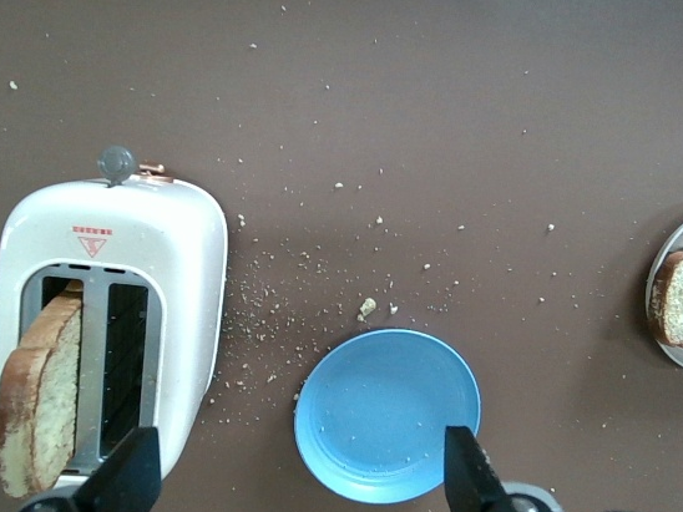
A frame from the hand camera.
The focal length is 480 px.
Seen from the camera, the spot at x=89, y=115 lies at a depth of 0.437 m.
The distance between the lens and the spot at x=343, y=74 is 0.460 m.
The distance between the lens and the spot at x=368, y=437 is 0.527 m.
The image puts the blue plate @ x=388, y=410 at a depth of 0.523 m.
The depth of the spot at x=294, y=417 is 0.492 m.
